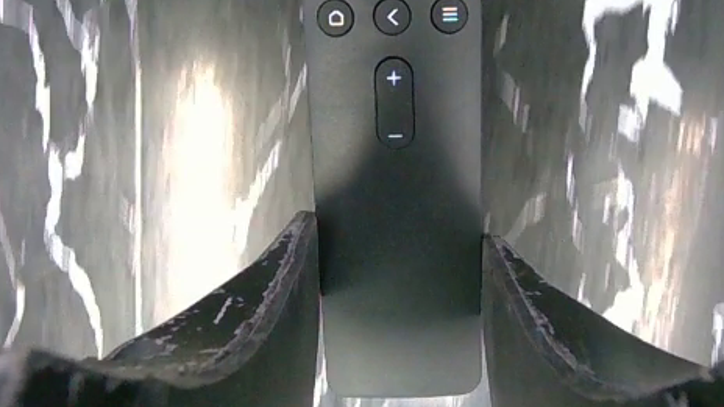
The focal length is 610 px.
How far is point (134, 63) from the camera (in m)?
0.146
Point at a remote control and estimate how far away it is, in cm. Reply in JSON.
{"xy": [393, 91], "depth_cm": 12.8}
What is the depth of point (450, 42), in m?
0.125
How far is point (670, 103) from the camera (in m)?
0.147
